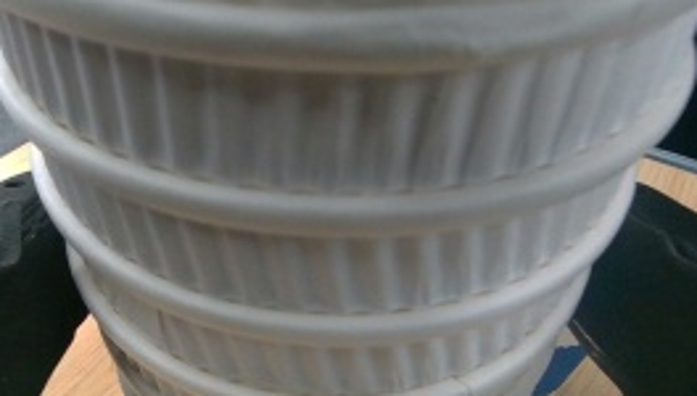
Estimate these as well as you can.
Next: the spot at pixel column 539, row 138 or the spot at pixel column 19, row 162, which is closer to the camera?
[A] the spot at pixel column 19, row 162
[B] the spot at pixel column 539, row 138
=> [B]
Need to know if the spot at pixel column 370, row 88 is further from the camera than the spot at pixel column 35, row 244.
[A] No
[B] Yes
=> [A]
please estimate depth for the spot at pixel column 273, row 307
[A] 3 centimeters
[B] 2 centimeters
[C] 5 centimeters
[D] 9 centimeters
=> [C]
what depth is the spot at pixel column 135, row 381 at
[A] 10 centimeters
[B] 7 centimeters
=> [B]
